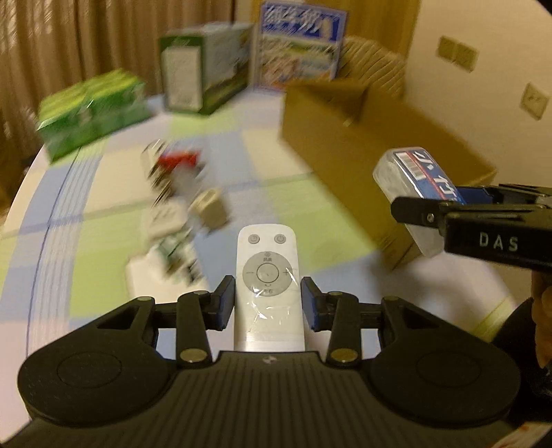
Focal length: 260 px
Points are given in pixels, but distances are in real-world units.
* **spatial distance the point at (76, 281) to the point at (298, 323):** 284 mm.
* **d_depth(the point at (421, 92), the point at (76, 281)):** 556 mm.
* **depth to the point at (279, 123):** 556 mm.
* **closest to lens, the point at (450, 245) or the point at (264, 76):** The point at (450, 245).
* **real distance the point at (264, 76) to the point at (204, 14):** 924 mm.
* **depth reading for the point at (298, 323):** 135 mm.
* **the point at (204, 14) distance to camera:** 1082 mm.
